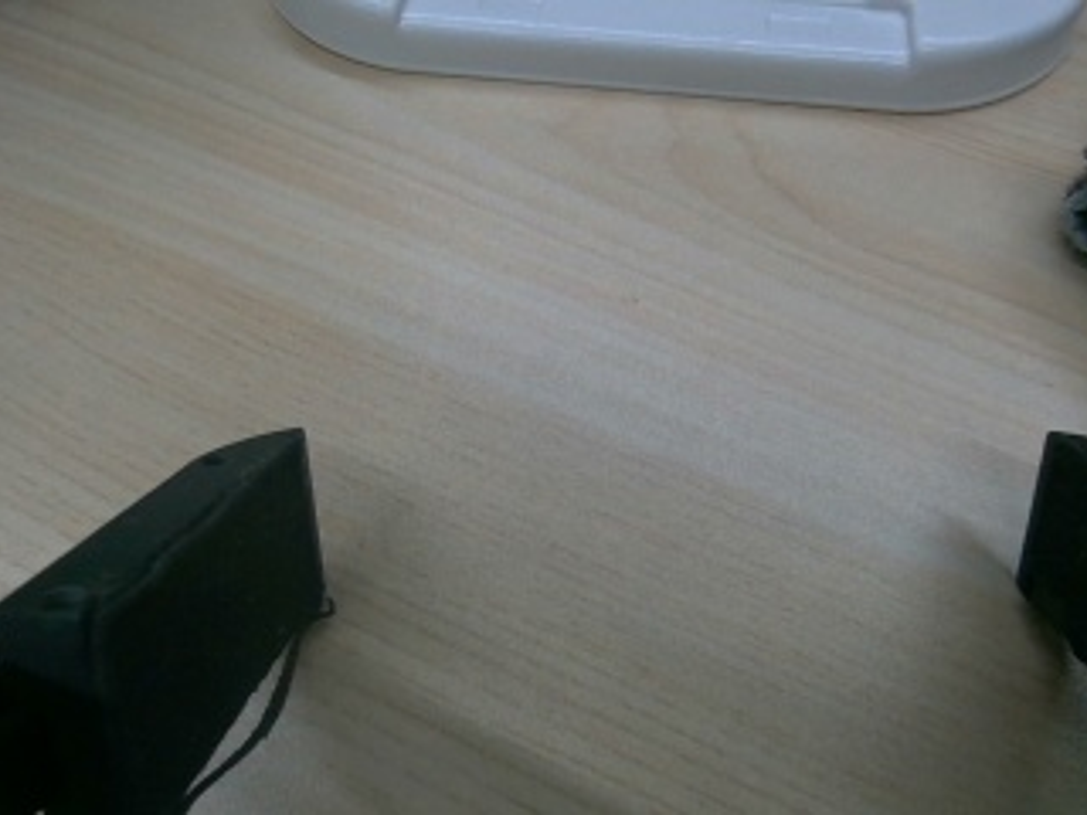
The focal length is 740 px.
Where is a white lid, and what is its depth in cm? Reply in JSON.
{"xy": [898, 56], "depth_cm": 13.0}
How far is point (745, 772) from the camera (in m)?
0.09
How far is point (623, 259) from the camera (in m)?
0.12
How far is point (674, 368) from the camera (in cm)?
11.3
